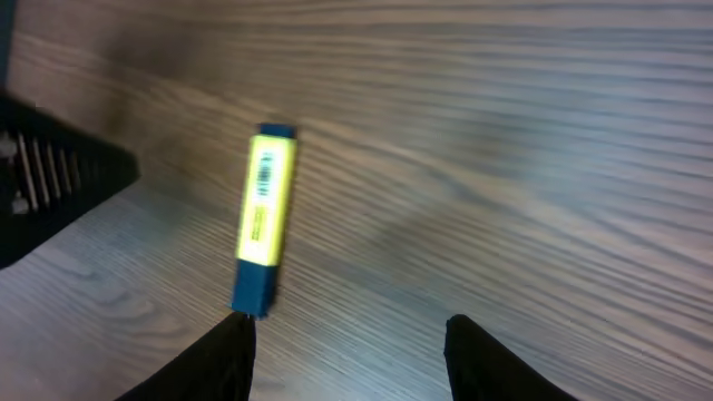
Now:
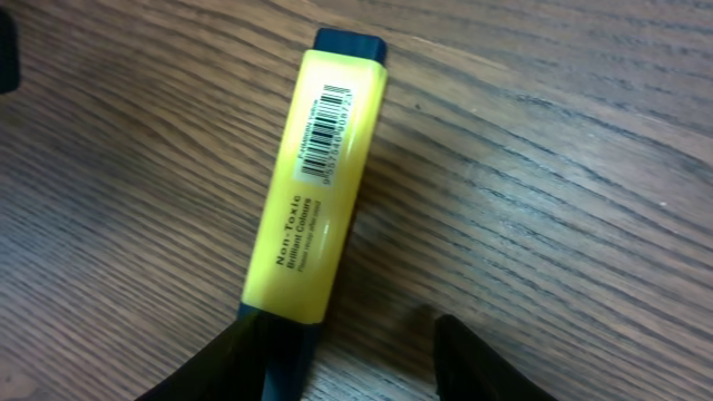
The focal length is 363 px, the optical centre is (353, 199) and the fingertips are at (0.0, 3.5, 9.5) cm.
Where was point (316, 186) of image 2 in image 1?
[264, 200]
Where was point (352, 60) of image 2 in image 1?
[274, 139]
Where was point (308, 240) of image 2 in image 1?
[263, 226]
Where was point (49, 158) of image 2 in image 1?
[146, 192]
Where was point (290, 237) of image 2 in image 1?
[255, 226]
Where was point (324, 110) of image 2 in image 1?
[264, 165]
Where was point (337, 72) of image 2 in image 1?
[268, 145]
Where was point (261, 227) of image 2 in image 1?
[242, 223]
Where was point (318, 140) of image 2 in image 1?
[263, 179]
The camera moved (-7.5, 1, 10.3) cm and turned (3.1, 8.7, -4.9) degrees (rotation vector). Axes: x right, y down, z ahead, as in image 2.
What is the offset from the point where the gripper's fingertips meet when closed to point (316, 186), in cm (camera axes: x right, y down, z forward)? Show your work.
In image 1: (264, 200)
Lens distortion: small
Corrected for the turn = (264, 200) rotated by (-3.1, -8.7, 4.9) degrees = (202, 210)
Disparity in x = 202 - 316 = -114 px
Pixels from centre = 202 - 353 = -151 px
Depth = (focal length * move right - pixels from centre * move ahead) / disparity = (363 * (-7.5) - (-151) * 10.3) / (-114) = (-2722.5 - (-1555.3)) / (-114) = -1167.2 / (-114) = 10.2 cm
Right of the camera = (x - centre x) * depth / focal length = (316 - 353) * 10.2 / 363 = -1.0 cm
Down from the camera = (y - centre y) * depth / focal length = (186 - 199) * 10.2 / 363 = -0.4 cm
From the fingertips = (right, down, depth) - fingertips = (-1.0, -0.4, 10.2) - (0.0, 3.5, 9.5) = (-1.0, -3.9, 0.7) cm
Between the fingers? no
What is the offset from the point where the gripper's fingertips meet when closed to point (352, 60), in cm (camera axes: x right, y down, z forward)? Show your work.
In image 1: (274, 139)
Lens distortion: small
Corrected for the turn = (274, 139) rotated by (-3.1, -8.7, 4.9) degrees = (220, 148)
Disparity in x = 220 - 352 = -132 px
Pixels from centre = 220 - 353 = -133 px
Depth = (focal length * move right - pixels from centre * move ahead) / disparity = (363 * (-7.5) - (-133) * 10.3) / (-132) = (-2722.5 - (-1369.9)) / (-132) = -1352.6 / (-132) = 10.2 cm
Right of the camera = (x - centre x) * depth / focal length = (352 - 353) * 10.2 / 363 = 0.0 cm
Down from the camera = (y - centre y) * depth / focal length = (60 - 199) * 10.2 / 363 = -3.9 cm
From the fingertips = (right, down, depth) - fingertips = (0.0, -3.9, 10.2) - (0.0, 3.5, 9.5) = (0.0, -7.4, 0.7) cm
Between the fingers? no
